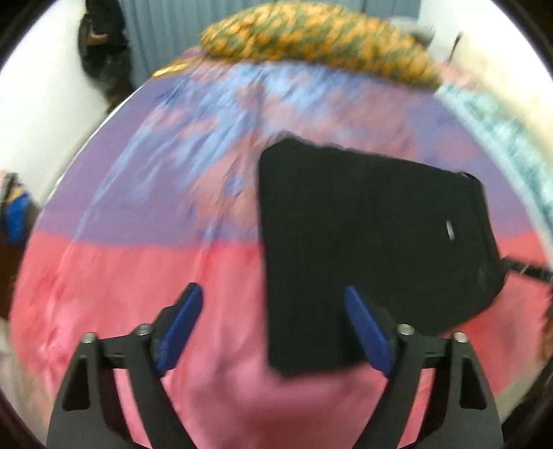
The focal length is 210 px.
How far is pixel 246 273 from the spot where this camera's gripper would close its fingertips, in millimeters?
76

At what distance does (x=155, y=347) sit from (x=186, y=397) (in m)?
0.130

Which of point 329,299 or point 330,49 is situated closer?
point 329,299

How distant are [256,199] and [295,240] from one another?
87 millimetres

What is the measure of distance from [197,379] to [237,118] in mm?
391

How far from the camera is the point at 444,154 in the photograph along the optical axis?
34.2 centimetres

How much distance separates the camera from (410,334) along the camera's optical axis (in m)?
0.064

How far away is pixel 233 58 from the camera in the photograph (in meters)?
0.613

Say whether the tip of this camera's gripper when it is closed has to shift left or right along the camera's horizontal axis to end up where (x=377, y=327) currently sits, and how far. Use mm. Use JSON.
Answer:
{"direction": "right", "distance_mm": 44}

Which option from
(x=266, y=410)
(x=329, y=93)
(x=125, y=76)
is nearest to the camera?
(x=266, y=410)

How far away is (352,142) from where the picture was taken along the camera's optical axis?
0.319 m

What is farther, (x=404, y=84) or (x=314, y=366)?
(x=404, y=84)

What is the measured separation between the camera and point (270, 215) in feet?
0.668

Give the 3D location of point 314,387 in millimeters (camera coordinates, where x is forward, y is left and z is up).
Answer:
(140, -35, -132)

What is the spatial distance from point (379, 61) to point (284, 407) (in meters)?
0.939

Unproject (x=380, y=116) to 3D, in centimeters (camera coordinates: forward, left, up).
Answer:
(39.0, -24.3, 25.3)

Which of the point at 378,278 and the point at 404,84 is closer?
the point at 378,278

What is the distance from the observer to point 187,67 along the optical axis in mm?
614

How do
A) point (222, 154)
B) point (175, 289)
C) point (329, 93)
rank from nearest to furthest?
point (175, 289), point (222, 154), point (329, 93)

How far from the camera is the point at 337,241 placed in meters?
0.181

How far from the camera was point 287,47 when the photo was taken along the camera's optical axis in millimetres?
552

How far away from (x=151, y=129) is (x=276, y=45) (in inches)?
21.67

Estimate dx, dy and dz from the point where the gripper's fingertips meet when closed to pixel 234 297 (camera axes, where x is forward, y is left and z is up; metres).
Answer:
(0.057, 0.035, -0.029)

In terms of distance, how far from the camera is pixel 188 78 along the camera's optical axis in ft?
1.703

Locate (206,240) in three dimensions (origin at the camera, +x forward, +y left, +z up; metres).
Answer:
(0.222, 0.071, -0.012)

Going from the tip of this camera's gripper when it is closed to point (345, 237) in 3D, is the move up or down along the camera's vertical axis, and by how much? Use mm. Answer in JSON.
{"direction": "up", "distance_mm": 27}
